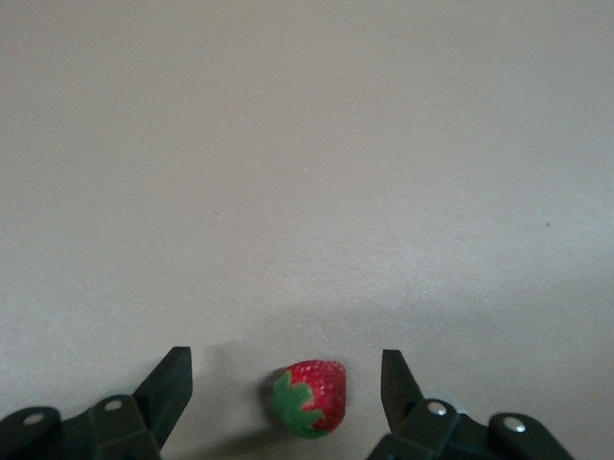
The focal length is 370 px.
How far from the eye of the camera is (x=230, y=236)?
18.3cm

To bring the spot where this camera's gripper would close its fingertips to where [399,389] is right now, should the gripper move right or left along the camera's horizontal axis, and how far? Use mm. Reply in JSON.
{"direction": "right", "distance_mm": 40}

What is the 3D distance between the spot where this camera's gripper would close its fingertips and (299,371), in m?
0.018

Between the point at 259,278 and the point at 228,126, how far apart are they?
0.085m

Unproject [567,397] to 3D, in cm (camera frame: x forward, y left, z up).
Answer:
(18.8, -13.2, -8.4)

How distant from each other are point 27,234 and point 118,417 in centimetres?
11.1

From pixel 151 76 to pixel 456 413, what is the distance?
8.31 inches

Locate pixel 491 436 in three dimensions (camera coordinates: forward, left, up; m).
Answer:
(0.100, -0.049, -0.055)

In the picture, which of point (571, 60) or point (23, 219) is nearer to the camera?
point (23, 219)

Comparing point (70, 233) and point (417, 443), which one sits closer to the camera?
point (417, 443)

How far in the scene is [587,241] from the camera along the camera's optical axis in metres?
0.220

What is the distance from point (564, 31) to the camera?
27.4 centimetres

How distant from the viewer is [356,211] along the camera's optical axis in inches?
7.84

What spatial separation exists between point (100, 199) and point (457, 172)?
19.2 centimetres

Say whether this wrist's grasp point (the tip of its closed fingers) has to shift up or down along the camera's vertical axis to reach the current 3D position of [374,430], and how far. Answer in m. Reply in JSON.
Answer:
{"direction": "down", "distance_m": 0.027}

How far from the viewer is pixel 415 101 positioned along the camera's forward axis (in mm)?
229

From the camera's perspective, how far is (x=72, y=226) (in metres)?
0.171

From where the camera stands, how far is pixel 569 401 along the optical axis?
0.617 ft

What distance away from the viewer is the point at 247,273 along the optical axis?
0.179m

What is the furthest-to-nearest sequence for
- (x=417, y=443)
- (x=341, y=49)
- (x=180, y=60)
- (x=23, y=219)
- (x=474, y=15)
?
(x=474, y=15), (x=341, y=49), (x=180, y=60), (x=23, y=219), (x=417, y=443)

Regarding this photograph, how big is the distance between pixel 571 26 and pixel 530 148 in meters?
0.124

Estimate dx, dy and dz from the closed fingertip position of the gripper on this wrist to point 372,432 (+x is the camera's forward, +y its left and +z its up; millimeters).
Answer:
(3, -39, -28)

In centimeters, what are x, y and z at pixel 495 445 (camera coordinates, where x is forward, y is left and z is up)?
(9.8, -4.9, -5.6)

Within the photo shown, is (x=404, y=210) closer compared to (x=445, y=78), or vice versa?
(x=404, y=210)

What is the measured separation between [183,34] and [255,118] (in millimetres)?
68

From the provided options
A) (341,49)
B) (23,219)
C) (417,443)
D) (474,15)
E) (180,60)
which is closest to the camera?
(417,443)

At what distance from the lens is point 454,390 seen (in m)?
0.179
